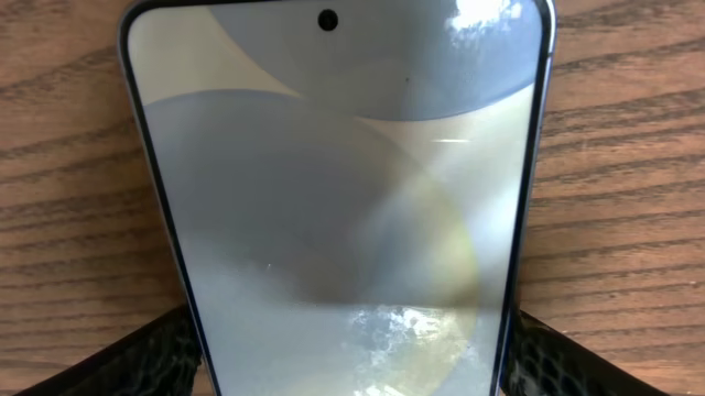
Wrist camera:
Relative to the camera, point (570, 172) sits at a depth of 7.8 cm.
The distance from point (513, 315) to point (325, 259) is 4.9 cm.
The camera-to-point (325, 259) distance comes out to 7.8 cm.
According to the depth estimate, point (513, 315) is 8.8 cm from the camera.
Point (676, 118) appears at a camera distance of 7.3 cm.
